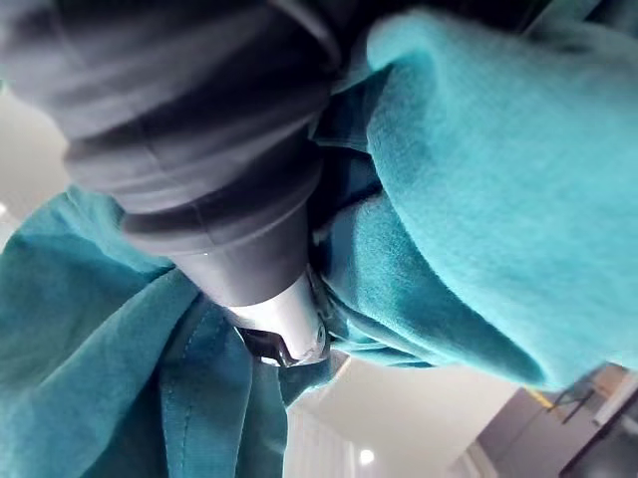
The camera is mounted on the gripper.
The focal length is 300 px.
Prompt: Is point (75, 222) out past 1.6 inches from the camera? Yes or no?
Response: yes

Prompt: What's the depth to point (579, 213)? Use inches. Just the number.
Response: 1.8

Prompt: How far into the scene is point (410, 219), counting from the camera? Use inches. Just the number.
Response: 2.4

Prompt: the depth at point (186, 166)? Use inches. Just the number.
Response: 2.1

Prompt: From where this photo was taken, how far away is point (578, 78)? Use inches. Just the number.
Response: 1.6

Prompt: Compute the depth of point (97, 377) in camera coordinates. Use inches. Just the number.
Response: 2.9

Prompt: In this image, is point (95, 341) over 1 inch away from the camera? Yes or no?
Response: yes

